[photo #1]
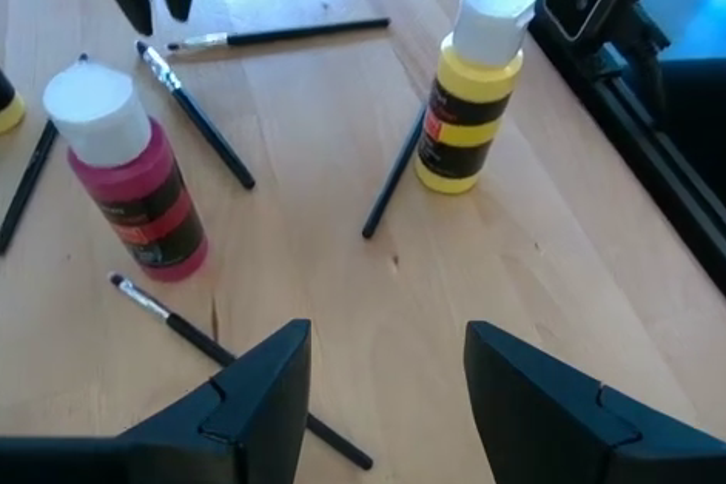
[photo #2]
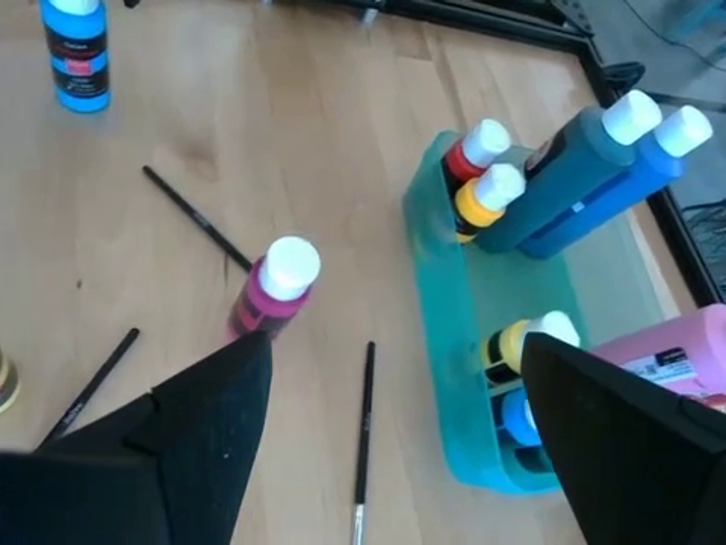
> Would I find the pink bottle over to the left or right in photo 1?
left
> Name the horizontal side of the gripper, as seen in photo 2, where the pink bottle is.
right
